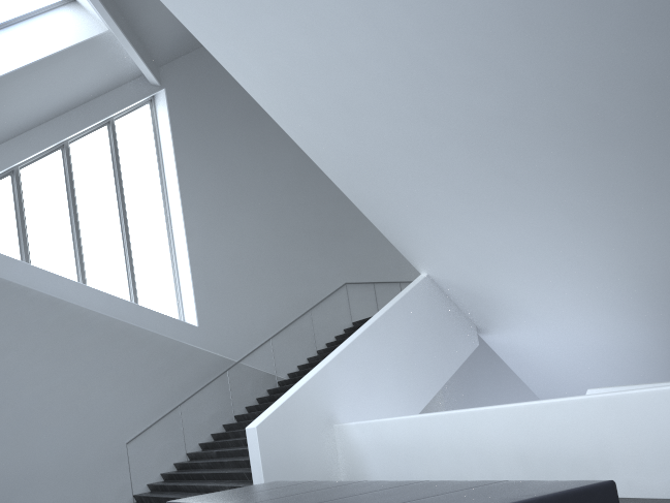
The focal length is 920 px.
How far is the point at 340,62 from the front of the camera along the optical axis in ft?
41.9

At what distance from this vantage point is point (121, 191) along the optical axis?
21332mm

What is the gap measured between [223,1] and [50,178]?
28.7ft

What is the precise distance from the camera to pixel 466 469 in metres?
11.8

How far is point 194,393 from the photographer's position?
821 inches

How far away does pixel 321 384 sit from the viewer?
14.9 meters

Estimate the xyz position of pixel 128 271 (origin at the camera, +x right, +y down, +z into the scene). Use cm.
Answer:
(-478, 45, 2102)

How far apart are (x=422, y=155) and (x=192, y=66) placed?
430 inches

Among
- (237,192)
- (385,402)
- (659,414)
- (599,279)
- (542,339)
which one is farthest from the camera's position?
(237,192)

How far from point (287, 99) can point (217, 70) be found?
9390mm

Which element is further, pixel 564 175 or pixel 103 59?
pixel 103 59

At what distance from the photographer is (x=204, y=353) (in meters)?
21.3

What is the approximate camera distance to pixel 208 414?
20974 mm

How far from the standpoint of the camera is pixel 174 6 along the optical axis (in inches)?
557

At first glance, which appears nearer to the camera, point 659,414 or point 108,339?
point 659,414

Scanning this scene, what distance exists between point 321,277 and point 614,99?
15081 millimetres

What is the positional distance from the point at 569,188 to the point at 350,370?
5227 mm

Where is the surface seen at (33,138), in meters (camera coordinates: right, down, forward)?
(-6.43, -2.40, 19.48)

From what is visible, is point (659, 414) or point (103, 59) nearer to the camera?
point (659, 414)

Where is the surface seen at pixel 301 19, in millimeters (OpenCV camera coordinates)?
(-443, -3065, 12320)

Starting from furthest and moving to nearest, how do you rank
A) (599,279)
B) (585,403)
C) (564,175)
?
(599,279) > (564,175) > (585,403)

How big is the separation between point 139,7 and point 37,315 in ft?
22.5

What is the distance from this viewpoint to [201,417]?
2082 cm
